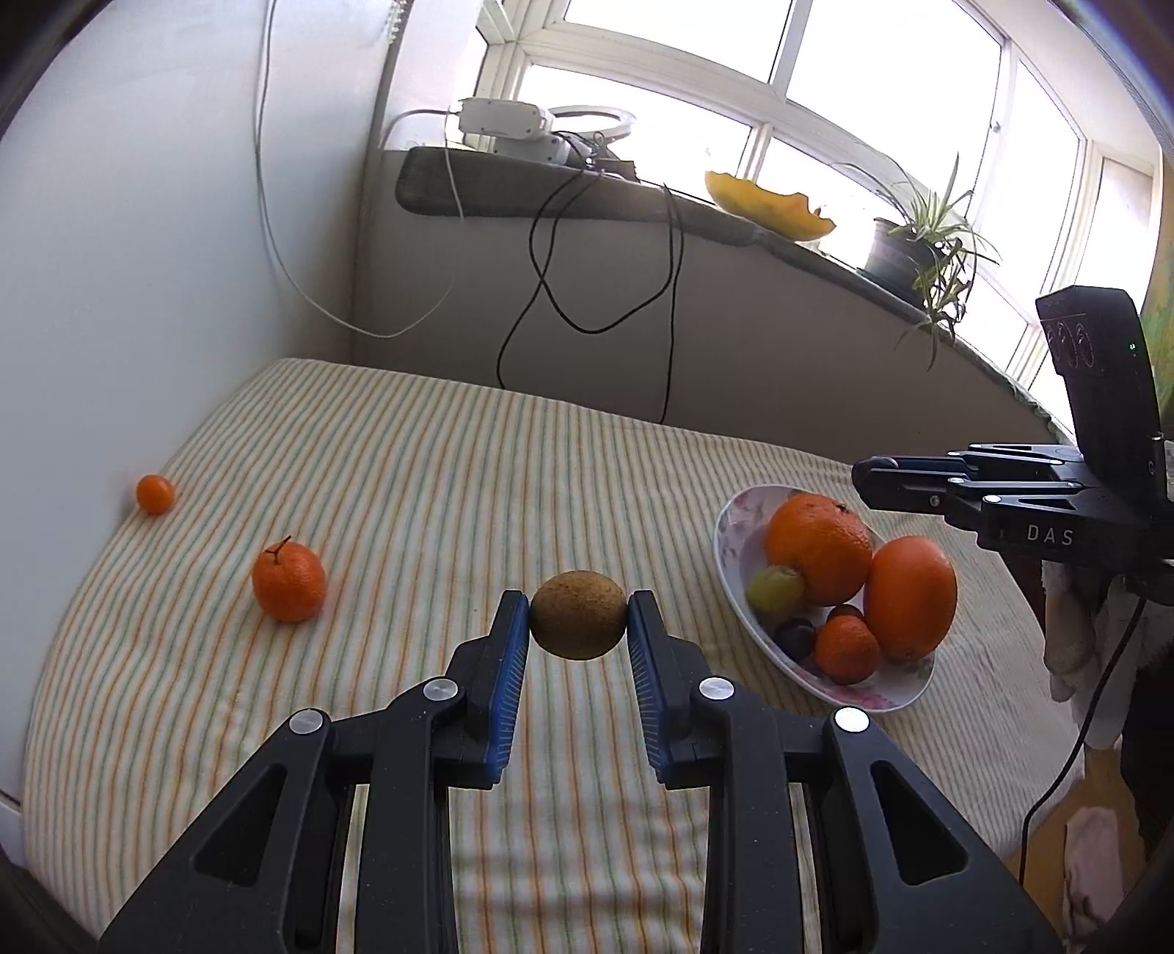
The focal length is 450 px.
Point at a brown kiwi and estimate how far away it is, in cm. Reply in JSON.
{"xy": [578, 615], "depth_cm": 10.6}
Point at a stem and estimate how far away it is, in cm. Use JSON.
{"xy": [276, 551], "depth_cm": 16.6}
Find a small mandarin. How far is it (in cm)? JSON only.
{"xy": [846, 648], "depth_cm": 19.2}
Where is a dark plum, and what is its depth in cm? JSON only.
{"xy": [797, 637], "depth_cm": 21.5}
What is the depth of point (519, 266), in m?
0.471
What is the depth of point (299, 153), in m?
0.255
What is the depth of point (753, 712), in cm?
7.0
